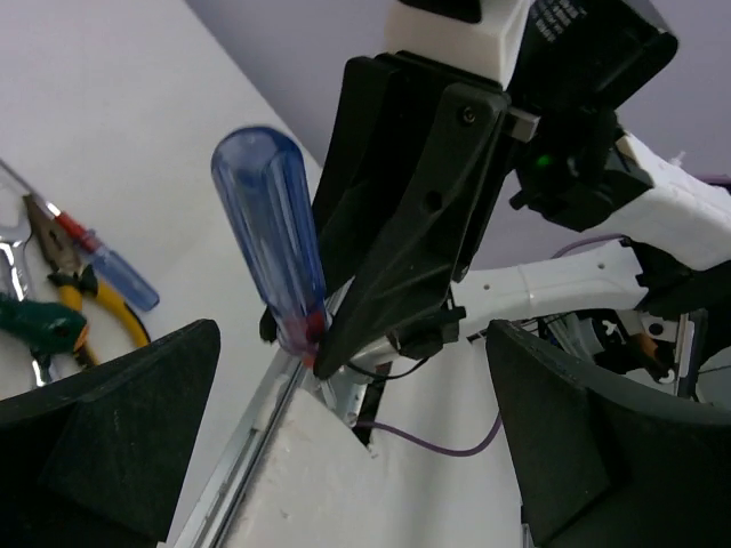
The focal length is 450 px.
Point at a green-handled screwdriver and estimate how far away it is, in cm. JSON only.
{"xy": [51, 328], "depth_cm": 29.0}
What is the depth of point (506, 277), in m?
0.465
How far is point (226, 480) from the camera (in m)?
0.382
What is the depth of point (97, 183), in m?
0.396
